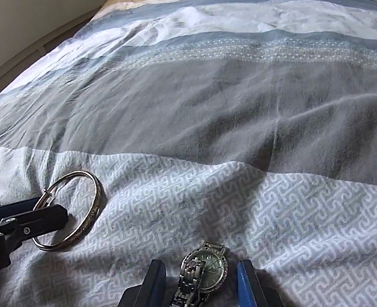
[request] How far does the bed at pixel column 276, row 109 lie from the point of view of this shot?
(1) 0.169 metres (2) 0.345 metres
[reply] 1
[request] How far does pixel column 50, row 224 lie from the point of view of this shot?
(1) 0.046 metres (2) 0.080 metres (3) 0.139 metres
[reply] 3
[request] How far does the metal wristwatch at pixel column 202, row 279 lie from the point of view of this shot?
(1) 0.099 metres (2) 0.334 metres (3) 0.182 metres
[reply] 1
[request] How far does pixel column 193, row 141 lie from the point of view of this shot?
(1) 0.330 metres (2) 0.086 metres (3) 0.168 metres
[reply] 3
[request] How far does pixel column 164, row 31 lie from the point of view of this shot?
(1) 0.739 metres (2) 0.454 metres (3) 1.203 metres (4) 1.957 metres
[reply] 2
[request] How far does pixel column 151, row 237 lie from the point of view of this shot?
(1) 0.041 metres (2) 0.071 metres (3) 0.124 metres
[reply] 3
